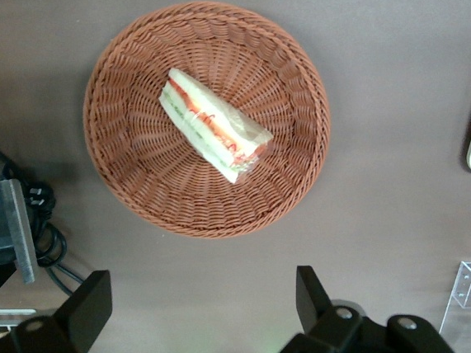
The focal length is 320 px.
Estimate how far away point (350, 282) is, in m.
0.551
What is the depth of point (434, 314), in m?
0.585
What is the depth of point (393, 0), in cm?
38.8
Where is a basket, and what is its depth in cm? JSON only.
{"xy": [115, 65], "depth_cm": 36.0}
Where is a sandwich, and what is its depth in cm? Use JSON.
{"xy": [214, 126], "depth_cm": 35.5}
